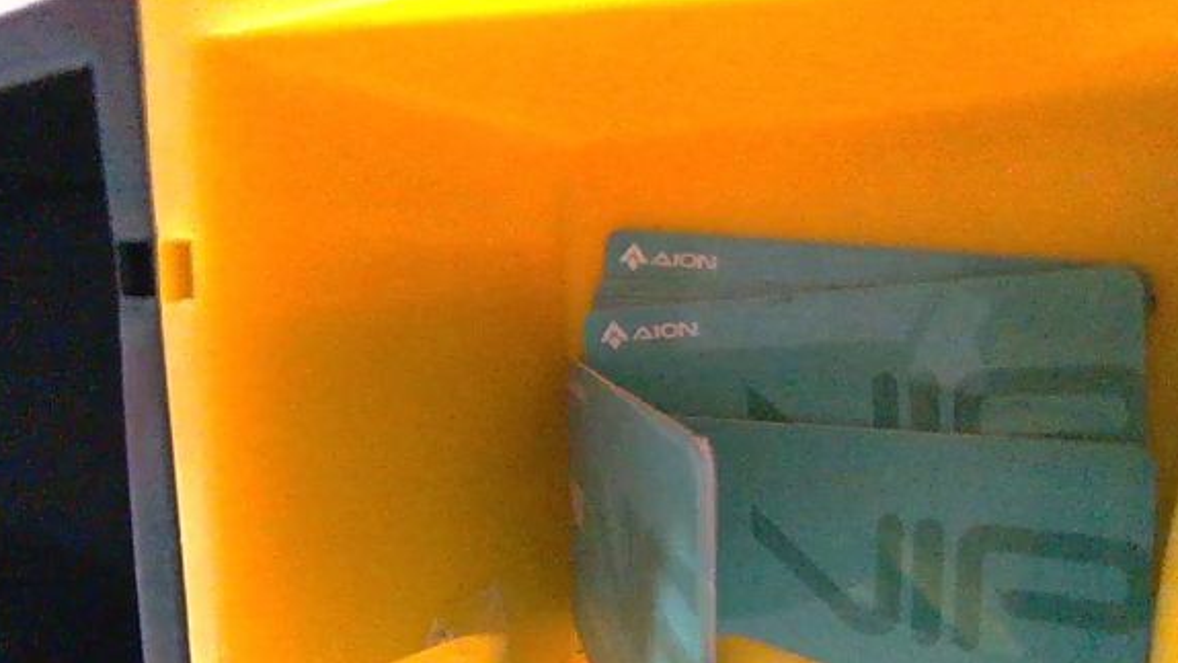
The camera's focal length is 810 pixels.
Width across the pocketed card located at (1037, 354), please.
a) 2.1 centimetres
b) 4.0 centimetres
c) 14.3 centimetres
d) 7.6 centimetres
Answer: a) 2.1 centimetres
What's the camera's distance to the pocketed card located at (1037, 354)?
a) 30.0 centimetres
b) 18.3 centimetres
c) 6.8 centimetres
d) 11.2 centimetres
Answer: d) 11.2 centimetres
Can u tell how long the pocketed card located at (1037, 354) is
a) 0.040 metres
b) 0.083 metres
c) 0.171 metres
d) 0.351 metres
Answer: b) 0.083 metres
